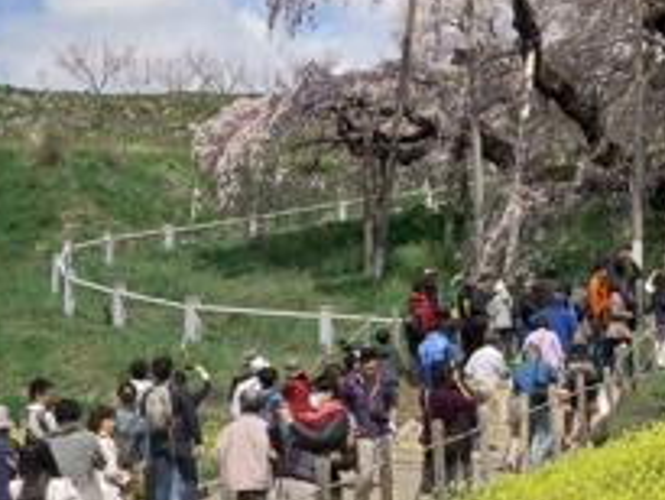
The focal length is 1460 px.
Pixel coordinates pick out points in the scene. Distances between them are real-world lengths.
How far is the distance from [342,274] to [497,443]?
12173 millimetres

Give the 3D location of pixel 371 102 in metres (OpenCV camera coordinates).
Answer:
(0.76, -2.81, 27.72)

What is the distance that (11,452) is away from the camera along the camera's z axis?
10.2m

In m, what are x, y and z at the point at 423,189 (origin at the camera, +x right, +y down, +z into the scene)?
(2.14, -1.41, 34.05)

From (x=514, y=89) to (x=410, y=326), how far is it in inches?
403

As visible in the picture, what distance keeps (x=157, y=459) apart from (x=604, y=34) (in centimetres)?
1498

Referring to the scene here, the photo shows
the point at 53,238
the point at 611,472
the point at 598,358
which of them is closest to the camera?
the point at 611,472

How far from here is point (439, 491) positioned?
1255 centimetres

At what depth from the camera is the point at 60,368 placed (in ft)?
74.2

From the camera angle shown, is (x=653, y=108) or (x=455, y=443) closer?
(x=455, y=443)

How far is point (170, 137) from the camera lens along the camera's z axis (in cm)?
5076

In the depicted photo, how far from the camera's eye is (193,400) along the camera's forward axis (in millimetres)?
13542

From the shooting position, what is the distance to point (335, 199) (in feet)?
109

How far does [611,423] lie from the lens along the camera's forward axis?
16.9 m

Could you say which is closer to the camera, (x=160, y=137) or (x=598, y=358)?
(x=598, y=358)

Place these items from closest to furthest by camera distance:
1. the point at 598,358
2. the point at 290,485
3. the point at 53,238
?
the point at 290,485 < the point at 598,358 < the point at 53,238

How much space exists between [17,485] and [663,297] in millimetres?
11210

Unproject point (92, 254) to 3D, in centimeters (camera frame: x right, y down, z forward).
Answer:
(-502, 9, 3150)

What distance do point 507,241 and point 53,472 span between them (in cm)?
1638

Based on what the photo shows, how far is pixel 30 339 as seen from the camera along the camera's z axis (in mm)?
23741

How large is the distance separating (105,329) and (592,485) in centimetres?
1338

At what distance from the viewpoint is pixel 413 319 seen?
59.6ft

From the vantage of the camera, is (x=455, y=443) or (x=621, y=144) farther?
(x=621, y=144)
